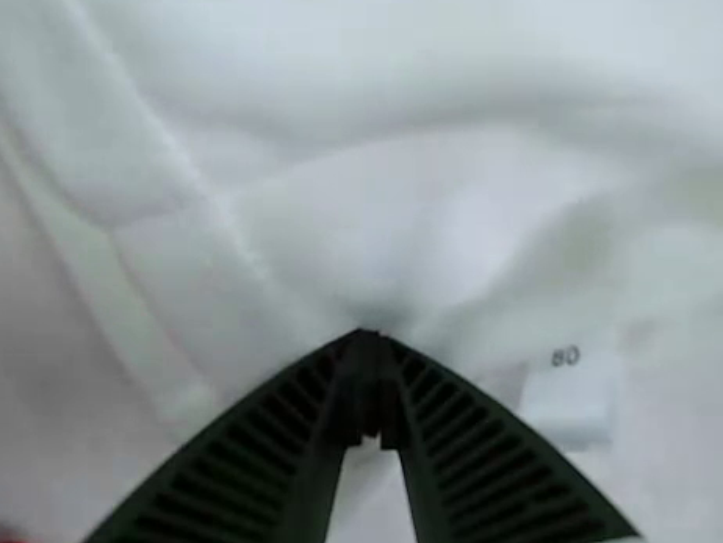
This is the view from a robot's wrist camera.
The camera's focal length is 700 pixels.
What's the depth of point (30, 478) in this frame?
13.6 centimetres
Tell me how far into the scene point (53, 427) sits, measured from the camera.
13.1 centimetres
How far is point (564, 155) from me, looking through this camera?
11.2 centimetres
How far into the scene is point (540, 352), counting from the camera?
13.2 centimetres
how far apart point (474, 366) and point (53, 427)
7.7 centimetres
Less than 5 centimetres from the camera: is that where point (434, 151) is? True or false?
false
